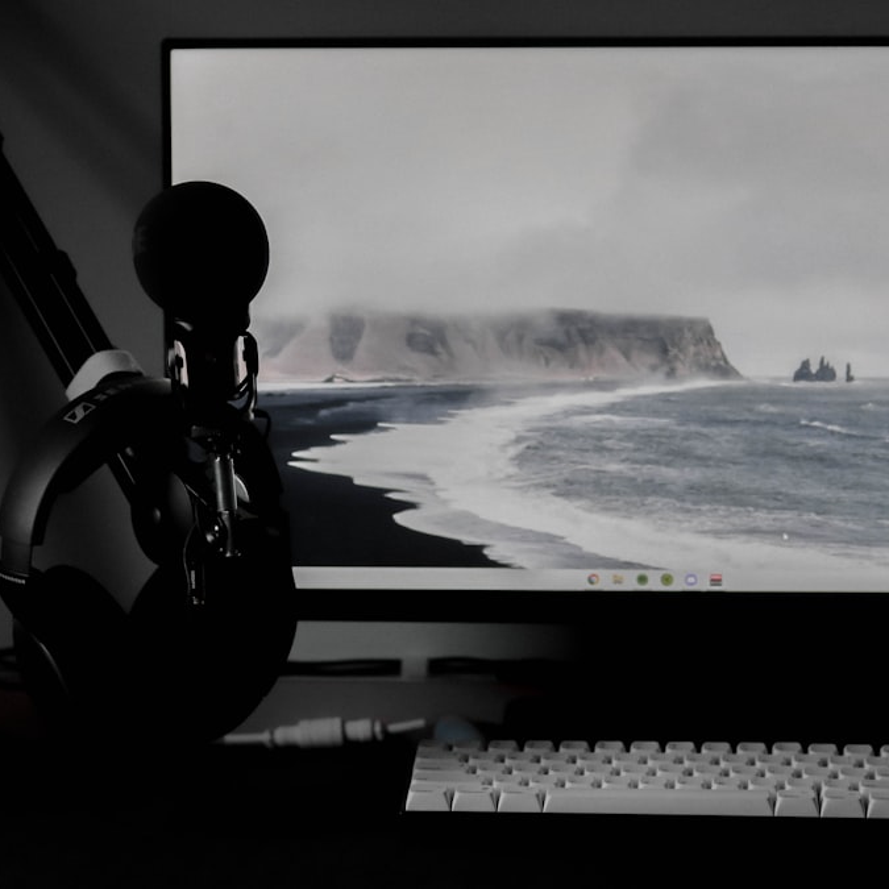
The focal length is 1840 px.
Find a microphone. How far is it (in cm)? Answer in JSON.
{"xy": [208, 324], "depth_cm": 78.4}
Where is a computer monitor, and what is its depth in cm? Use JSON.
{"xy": [690, 315], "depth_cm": 115.9}
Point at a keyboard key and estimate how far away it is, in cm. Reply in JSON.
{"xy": [657, 801], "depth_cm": 97.6}
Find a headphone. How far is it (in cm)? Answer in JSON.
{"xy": [179, 607], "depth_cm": 84.9}
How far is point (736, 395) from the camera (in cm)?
116.4
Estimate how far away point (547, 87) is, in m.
1.152
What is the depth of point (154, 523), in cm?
87.6
